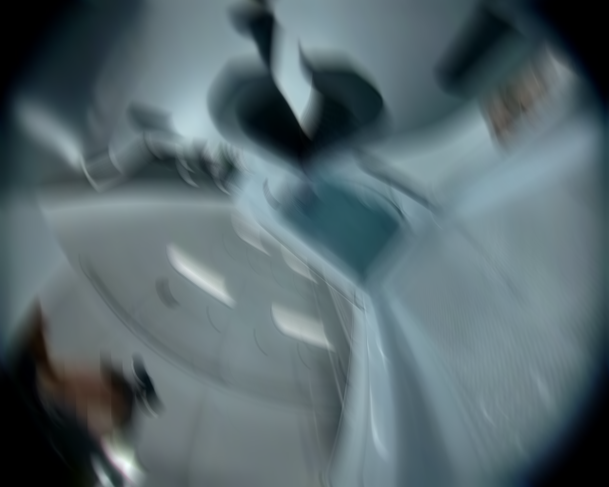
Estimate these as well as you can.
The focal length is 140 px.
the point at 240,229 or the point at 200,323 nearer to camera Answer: the point at 200,323
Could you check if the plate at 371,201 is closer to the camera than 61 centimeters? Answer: yes
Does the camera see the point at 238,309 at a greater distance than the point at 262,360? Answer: yes
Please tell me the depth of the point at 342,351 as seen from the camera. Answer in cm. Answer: 285 centimeters
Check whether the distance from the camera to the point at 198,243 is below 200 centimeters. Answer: no
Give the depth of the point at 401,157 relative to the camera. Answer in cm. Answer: 19 centimeters
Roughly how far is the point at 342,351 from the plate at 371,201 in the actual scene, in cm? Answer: 373 centimeters
